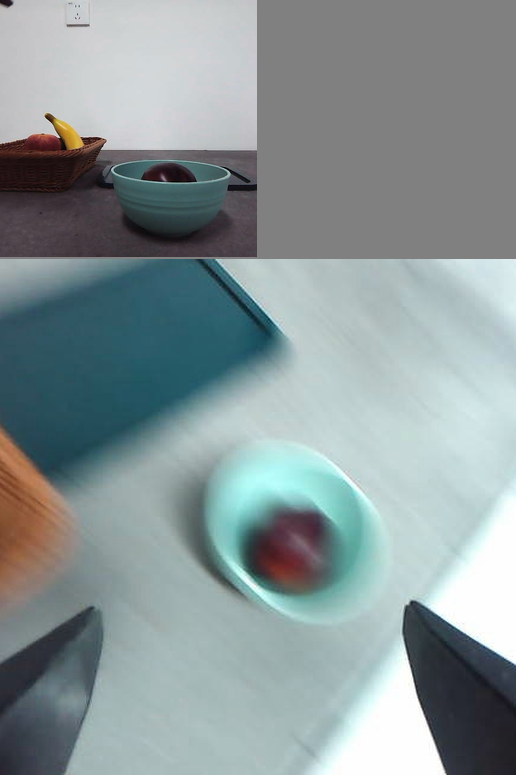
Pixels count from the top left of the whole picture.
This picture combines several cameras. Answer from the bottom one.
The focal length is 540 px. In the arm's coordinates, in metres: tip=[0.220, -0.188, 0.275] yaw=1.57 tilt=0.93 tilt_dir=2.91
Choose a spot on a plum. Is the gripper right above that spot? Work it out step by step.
Plum: pixel (290, 548)
Spot straight below the gripper: (141, 743)
Gap right in the image ≈ 0.082 m
Gap up in the image ≈ 0.114 m
Image right, in the arm's axes = (cos(yaw), sin(yaw)) = (cos(1.57), sin(1.57)) = (0.001, 1.000)
Image up, in the arm's axes = (-sin(yaw), cos(yaw)) = (-1.000, 0.001)
Move = gap right × image right + gap up × image up = 0.082 × (0.001, 1.000) + 0.114 × (-1.000, 0.001) = (-0.114, 0.082) m
Goal = tip + move = (0.220, -0.188) + (-0.114, 0.082) = (0.106, -0.106) m
Length of the move = √((-0.114)² + 0.082²) = 0.140 m
Lined up (within 0.02 m)? 0.140 ≥ 0.02, so no
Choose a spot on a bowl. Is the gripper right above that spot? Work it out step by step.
Bowl: pixel (354, 548)
Spot straight below the gripper: (141, 743)
Gap right in the image ≈ 0.139 m
Gap up in the image ≈ 0.129 m
Image right, in the arm's axes = (cos(yaw), sin(yaw)) = (cos(1.57), sin(1.57)) = (0.001, 1.000)
Image up, in the arm's axes = (-sin(yaw), cos(yaw)) = (-1.000, 0.001)
Move = gap right × image right + gap up × image up = 0.139 × (0.001, 1.000) + 0.129 × (-1.000, 0.001) = (-0.129, 0.139) m
Goal = tip + move = (0.220, -0.188) + (-0.129, 0.139) = (0.091, -0.049) m
Length of the move = √((-0.129)² + 0.139²) = 0.190 m
Lined up (within 0.02 m)? 0.190 ≥ 0.02, so no
